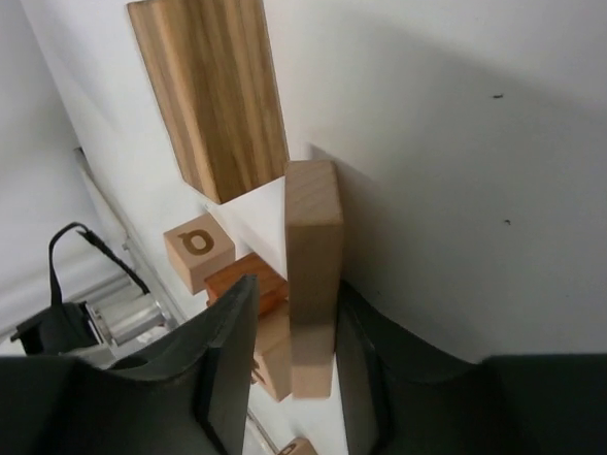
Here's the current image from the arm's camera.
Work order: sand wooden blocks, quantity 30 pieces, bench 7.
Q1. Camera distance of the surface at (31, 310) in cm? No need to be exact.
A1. 89

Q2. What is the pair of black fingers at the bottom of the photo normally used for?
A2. They are used to grip and move objects.

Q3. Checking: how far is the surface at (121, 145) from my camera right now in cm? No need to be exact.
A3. 36

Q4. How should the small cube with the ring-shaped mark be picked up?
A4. Grip it squarely on two opposite sides, taking care not to knock the pieces beside it.

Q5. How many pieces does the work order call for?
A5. 30 pieces

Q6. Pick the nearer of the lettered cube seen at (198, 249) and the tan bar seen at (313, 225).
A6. tan bar

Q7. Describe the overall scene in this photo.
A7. Several wooden blocks are on a pale surface, including a large striped one and a small cube with a ring-shaped mark. Two black fingers reach in from the bottom around an upright tan block. A silvery cylindrical object and a black cable are at the left.

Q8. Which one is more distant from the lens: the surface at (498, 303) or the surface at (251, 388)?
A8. surface at (251, 388)

